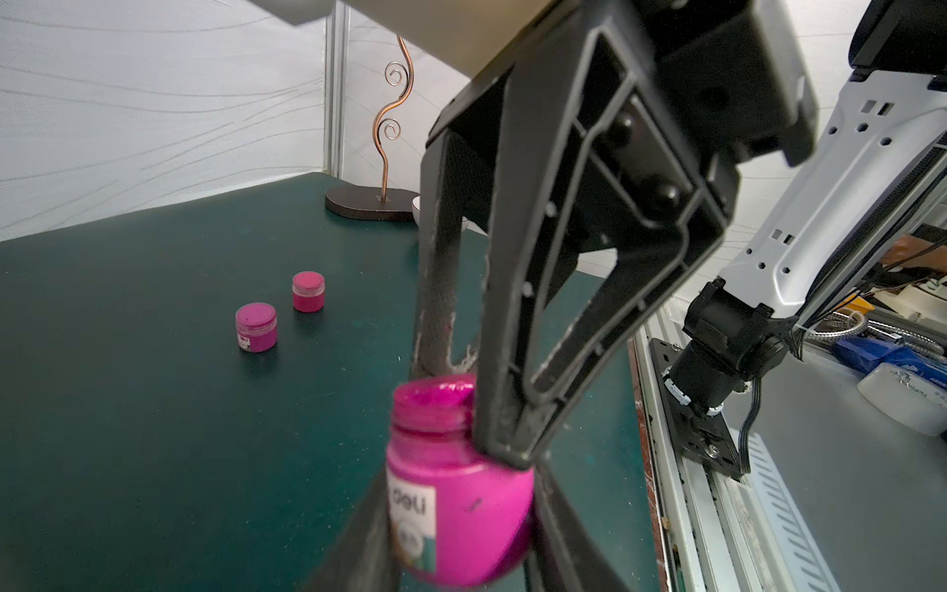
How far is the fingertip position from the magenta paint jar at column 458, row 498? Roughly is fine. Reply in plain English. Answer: That's about 0.03m.
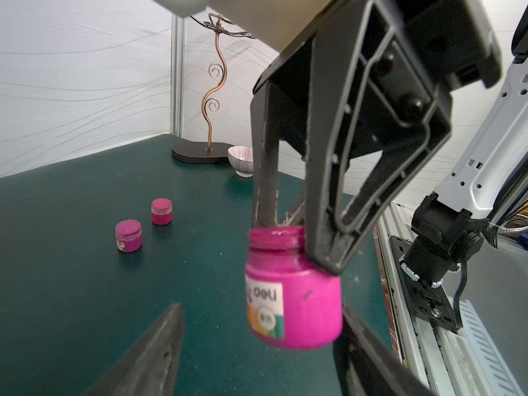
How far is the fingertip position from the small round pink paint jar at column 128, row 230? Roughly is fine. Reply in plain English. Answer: That's about 0.30m.
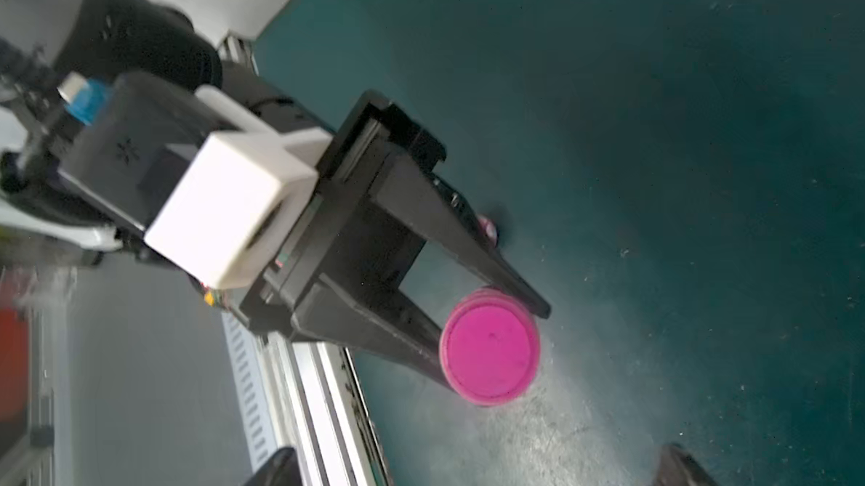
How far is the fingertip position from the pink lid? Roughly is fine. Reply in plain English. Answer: That's about 0.06m.
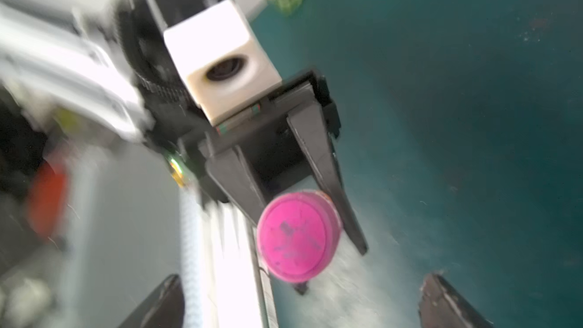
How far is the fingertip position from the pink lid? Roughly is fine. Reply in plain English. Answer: That's about 0.03m.
